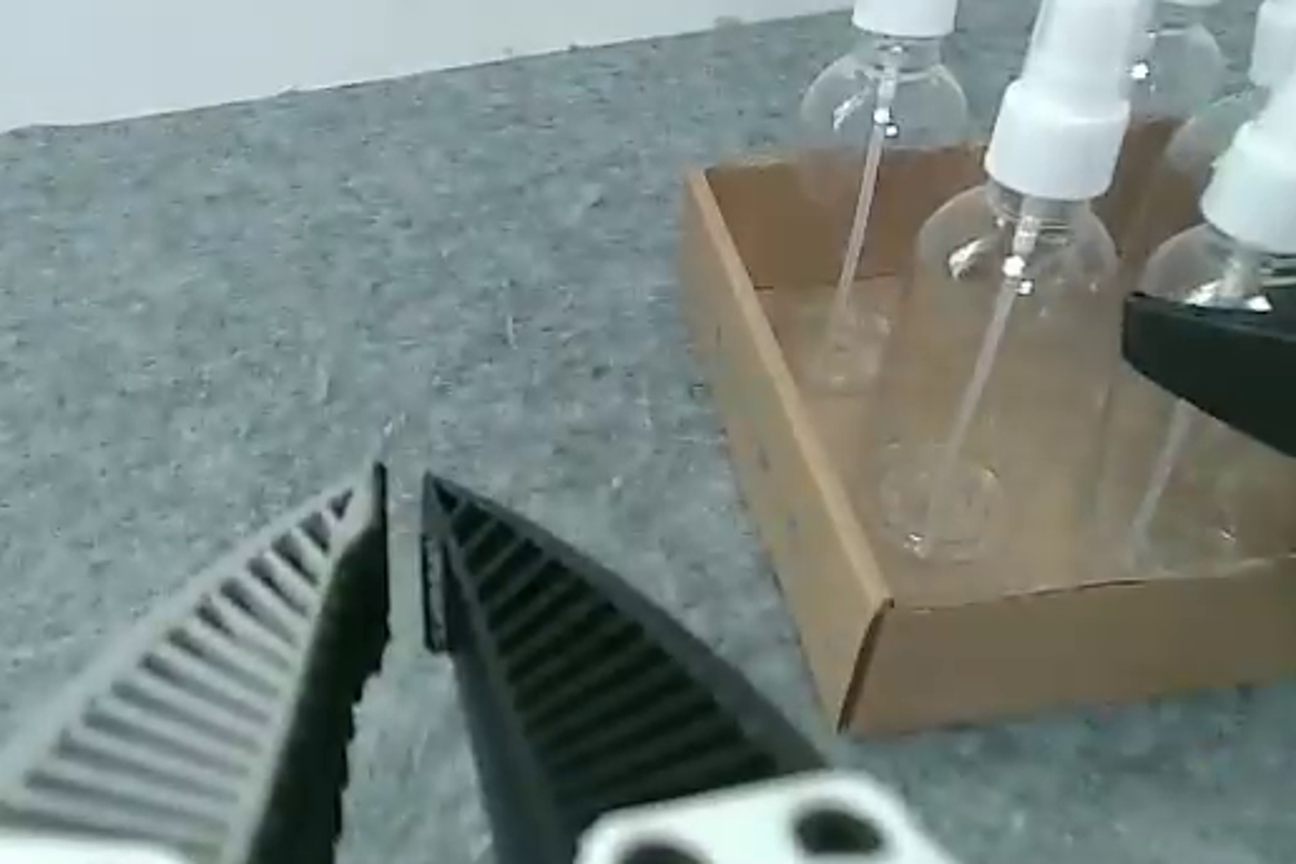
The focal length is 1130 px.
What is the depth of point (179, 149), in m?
0.473
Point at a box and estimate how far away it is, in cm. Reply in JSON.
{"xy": [910, 649], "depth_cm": 24.3}
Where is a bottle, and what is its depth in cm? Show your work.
Position in the image: (890, 96)
Endpoints: (802, 120), (968, 120)
Size in the image = 968 - 802 = 166 px
Real size ≈ 4.4 cm
Depth = focal length · real size / size in the image = 1130 · 4.4 / 166 = 30.0 cm
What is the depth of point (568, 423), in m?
0.351
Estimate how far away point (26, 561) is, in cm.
31.8
